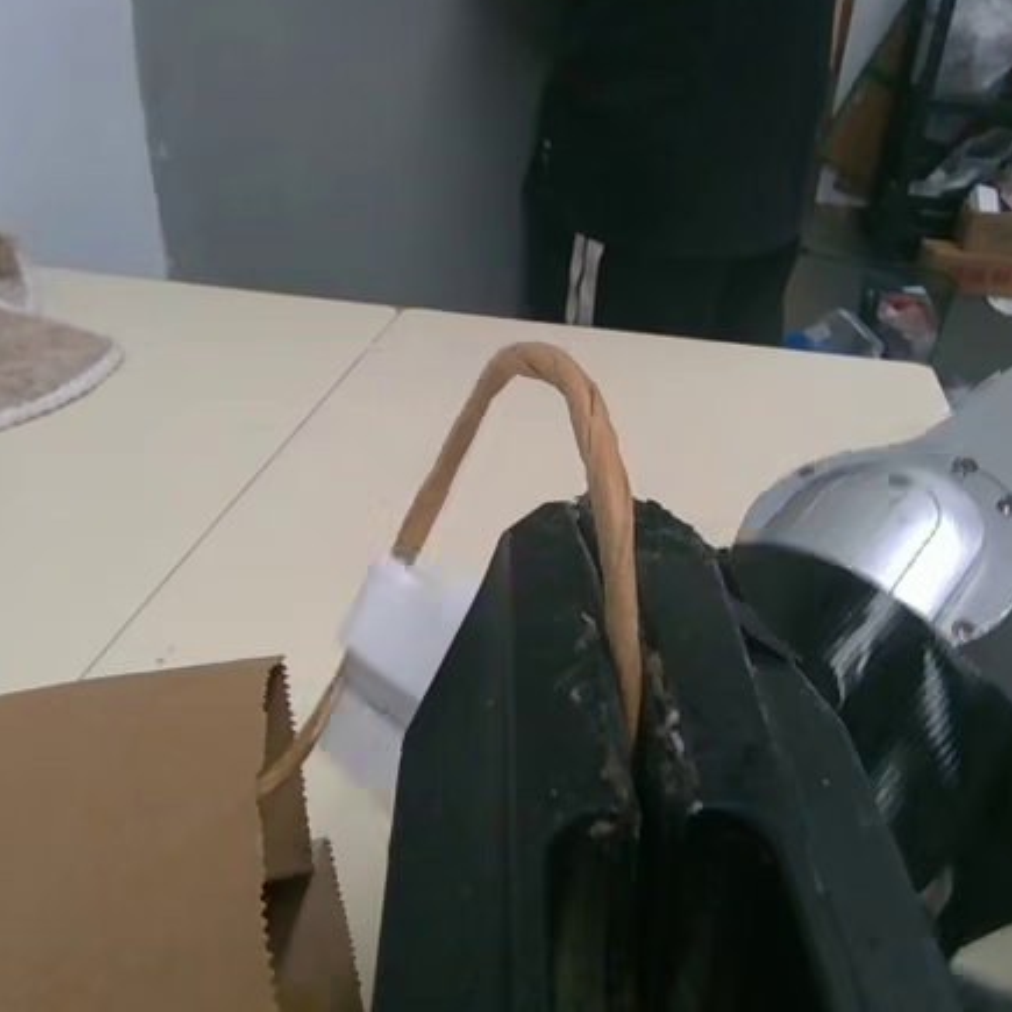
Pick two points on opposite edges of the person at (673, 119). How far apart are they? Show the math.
Actual size ≈ 27.6 cm
Opposite edges: (538, 119), (820, 119)
Apparent size = 820 - 538 = 282 px
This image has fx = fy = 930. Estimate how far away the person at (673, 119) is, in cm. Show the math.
Distance = focal length * actual size / apparent size = 930 * 27.6 / 282 = 91.0 cm
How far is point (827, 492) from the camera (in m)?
0.19
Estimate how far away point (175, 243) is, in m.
1.05
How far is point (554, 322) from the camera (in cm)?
101.1
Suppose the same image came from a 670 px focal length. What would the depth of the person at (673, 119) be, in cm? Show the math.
Distance = focal length * actual size / apparent size = 670 * 27.6 / 282 = 65.6 cm
